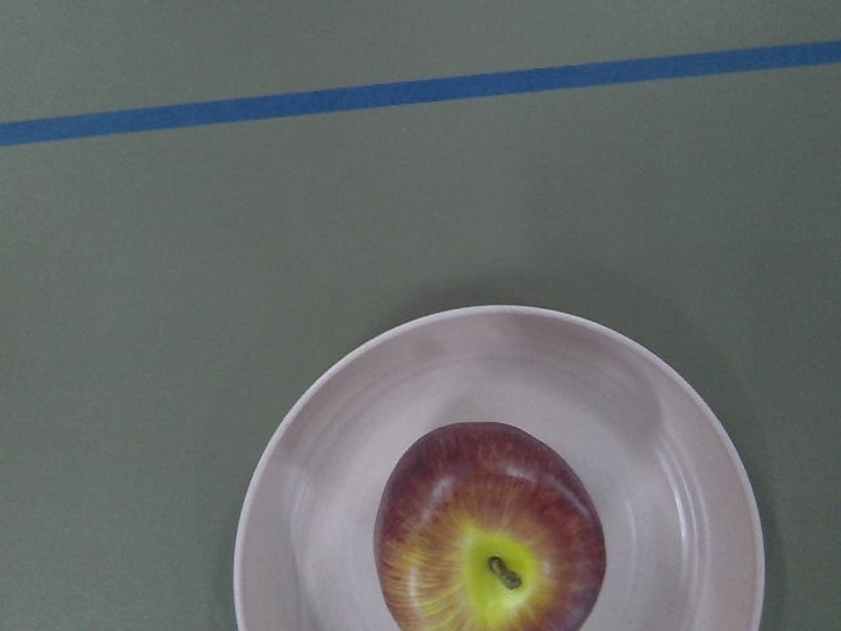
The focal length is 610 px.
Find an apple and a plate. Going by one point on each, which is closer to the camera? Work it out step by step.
Apple: pixel (492, 546), depth: about 19.0 cm
Plate: pixel (656, 435), depth: about 25.1 cm
Compare the depths: 19.0 < 25.1
Answer: apple
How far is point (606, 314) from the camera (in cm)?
26.5
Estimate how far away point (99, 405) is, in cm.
26.4
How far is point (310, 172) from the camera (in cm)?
26.7
